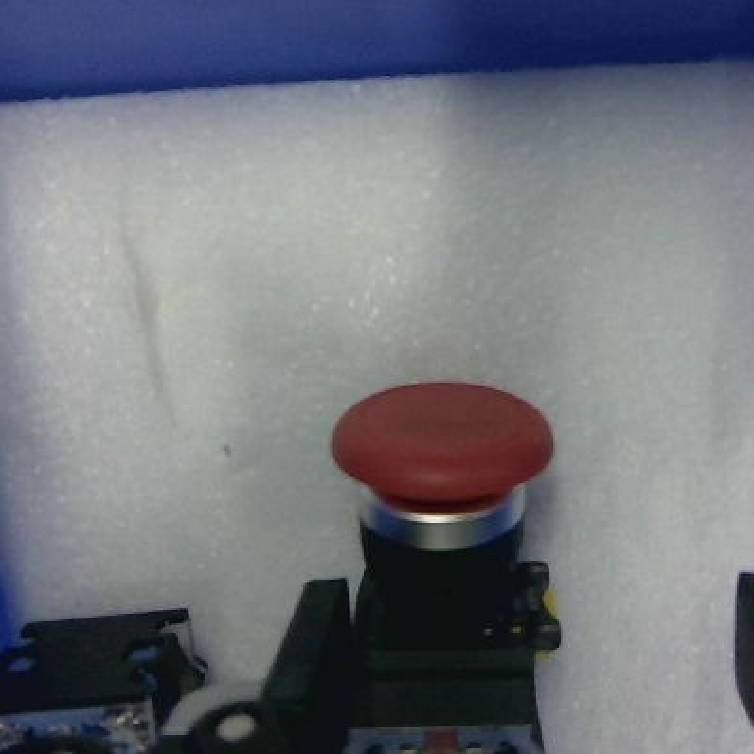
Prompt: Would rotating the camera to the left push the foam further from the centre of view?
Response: no

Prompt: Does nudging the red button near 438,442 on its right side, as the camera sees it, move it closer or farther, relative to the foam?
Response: closer

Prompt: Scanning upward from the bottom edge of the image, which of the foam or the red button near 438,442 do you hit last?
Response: the foam

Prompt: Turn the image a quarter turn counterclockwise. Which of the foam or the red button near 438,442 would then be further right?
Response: the red button

